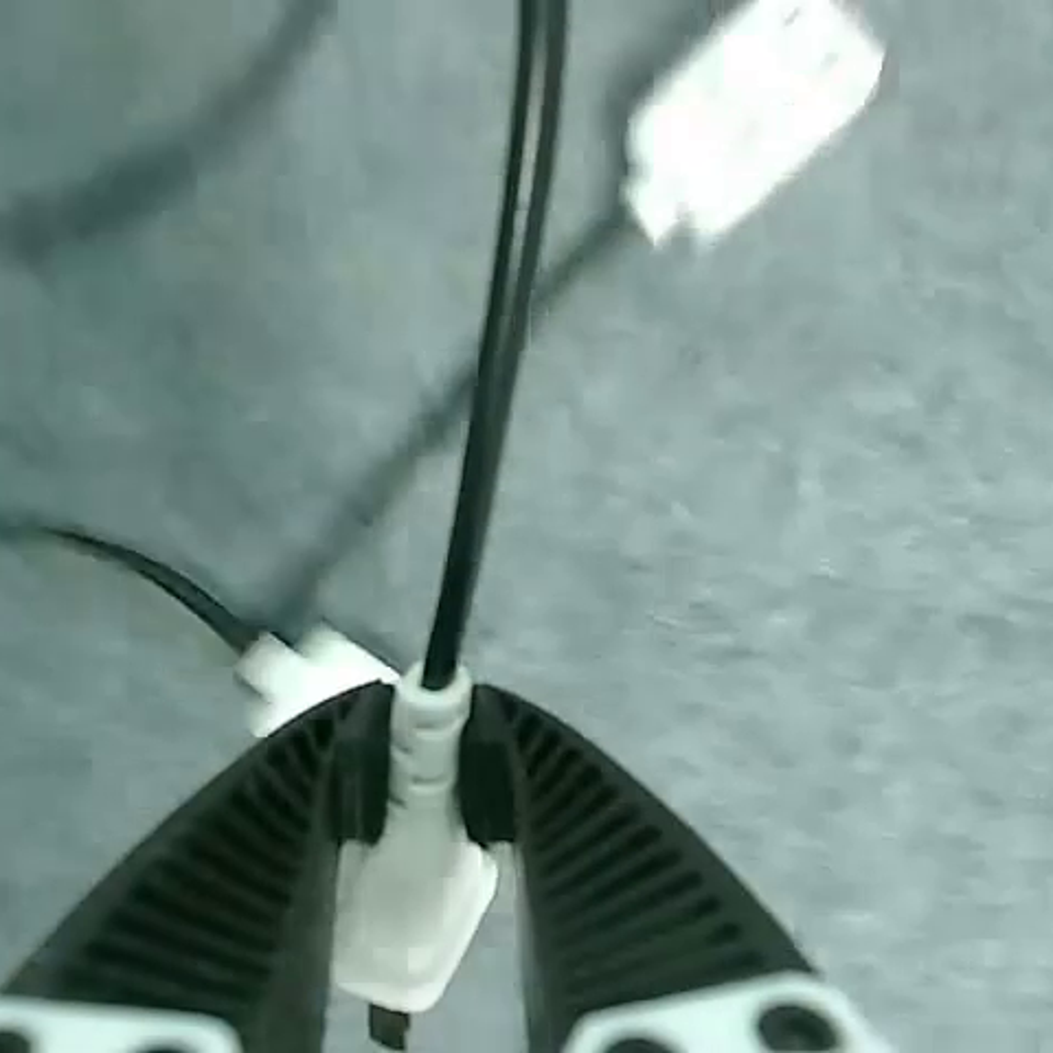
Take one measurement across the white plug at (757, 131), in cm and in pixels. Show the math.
Physical span ≈ 3.5 cm
Edges: (687, 58), (796, 172)
Span in the image = sqrt((796 - 687)^2 + (172 - 58)^2) = 158 px
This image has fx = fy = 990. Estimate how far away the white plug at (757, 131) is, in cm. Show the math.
Distance = focal length * physical span / span in the image = 990 * 3.5 / 158 = 21.9 cm
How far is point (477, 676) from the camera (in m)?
0.225
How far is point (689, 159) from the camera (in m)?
0.219
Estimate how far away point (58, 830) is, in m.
0.230
